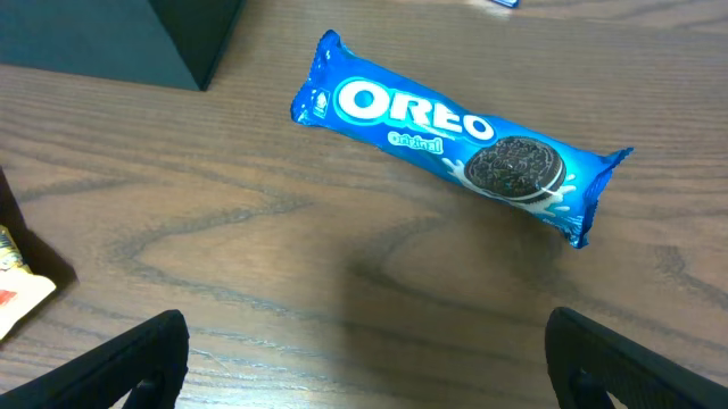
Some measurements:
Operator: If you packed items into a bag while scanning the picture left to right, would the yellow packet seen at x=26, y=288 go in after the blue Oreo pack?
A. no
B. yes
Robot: A
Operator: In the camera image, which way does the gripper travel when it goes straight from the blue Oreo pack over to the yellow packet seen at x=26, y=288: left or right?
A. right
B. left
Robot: B
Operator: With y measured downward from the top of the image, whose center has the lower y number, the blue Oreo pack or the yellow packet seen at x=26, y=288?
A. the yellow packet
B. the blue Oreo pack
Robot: B
